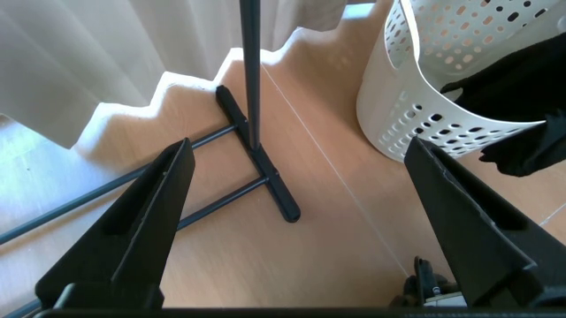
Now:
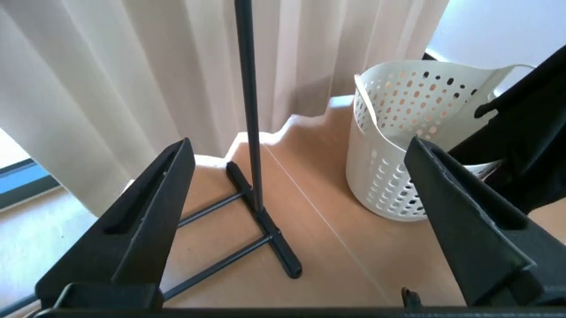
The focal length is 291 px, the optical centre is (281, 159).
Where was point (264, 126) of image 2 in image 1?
[264, 43]
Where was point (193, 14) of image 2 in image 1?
out of view
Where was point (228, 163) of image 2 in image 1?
[218, 87]
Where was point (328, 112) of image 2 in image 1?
[341, 25]
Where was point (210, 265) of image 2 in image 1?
[200, 206]
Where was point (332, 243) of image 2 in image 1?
[334, 186]
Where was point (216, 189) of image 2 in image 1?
[204, 118]
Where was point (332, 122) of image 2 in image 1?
[344, 39]
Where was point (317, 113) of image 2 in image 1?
[328, 27]
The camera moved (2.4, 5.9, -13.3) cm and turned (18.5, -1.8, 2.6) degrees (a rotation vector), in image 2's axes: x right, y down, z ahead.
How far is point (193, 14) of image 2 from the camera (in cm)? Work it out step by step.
Same point in image 1: out of view, so can't triangulate
Estimated depth ≈ 58.9 cm
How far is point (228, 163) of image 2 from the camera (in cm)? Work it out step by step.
Same point in image 1: (218, 87)
Lens distortion: small
Corrected for the turn = (218, 87) rotated by (-18.5, 1.8, -2.6) degrees = (228, 185)
Disparity in y = 185 − 163 = 22 px
Pixels from centre = 185 − 159 = 26 px
Depth = (focal length × move down − pixels from centre × move ahead) ÷ disparity = (291 × 5.9 − 26 × (-13.3)) ÷ 22 = (1716.9 − (-345.8)) ÷ 22 = 2062.7 ÷ 22 = 93.8 cm
